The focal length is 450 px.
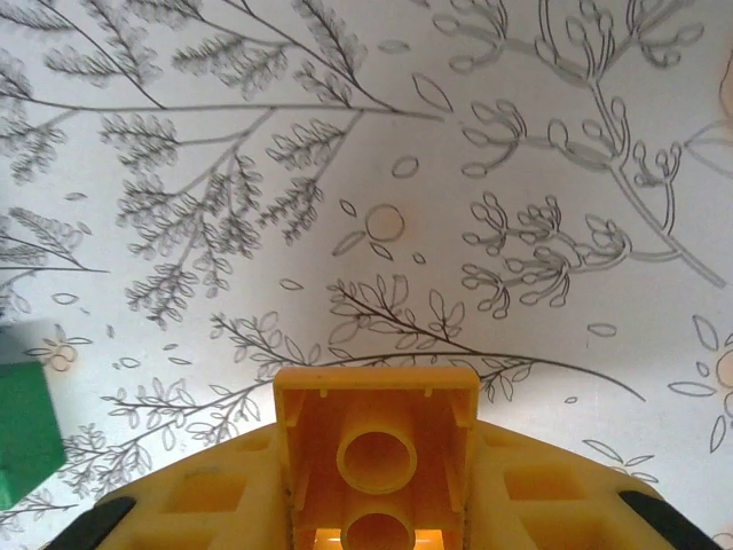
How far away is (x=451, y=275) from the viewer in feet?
0.35

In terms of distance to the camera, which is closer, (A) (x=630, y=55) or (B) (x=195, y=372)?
(A) (x=630, y=55)

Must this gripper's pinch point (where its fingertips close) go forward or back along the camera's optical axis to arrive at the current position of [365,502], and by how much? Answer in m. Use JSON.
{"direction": "back", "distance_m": 0.017}

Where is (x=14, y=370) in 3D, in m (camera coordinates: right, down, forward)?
(-0.094, 0.025, 0.117)

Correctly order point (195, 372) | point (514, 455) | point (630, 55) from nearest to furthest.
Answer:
point (514, 455) → point (630, 55) → point (195, 372)

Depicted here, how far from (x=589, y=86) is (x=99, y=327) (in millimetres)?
134

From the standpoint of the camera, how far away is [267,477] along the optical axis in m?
0.07

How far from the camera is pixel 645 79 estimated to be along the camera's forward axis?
0.10 m

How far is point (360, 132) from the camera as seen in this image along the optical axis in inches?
4.04

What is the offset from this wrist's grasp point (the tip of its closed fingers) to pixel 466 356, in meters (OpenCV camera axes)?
(0.023, -0.015, 0.019)

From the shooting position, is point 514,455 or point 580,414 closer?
point 514,455

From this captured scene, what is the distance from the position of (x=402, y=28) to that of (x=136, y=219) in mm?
78

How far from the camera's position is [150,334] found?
0.12 metres

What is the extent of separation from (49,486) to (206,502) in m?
0.09

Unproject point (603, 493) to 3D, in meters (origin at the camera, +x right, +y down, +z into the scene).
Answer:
(0.033, 0.031, 0.062)

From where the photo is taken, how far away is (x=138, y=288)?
115 mm

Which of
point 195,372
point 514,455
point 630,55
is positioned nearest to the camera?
point 514,455

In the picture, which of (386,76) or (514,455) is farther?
(386,76)

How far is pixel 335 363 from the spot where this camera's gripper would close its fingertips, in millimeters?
27

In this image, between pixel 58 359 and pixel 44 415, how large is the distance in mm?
16

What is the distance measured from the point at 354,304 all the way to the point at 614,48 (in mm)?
81

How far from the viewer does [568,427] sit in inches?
4.46

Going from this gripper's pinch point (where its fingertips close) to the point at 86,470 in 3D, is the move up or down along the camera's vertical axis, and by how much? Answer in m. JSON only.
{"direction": "down", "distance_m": 0.021}

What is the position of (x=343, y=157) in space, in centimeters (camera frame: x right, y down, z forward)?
(-0.6, -2.7, 10.4)

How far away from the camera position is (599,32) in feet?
0.31

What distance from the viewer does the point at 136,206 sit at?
0.362 ft
